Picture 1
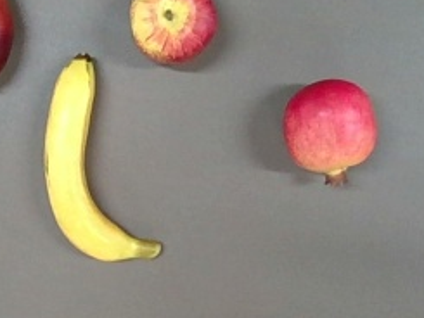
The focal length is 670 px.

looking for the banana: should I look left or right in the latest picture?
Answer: left
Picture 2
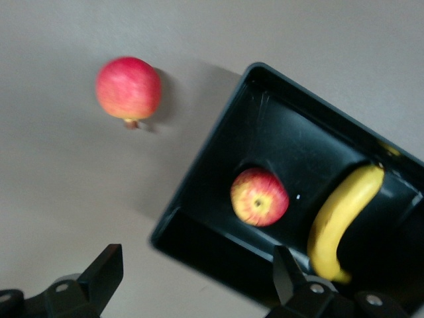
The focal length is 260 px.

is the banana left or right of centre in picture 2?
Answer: right
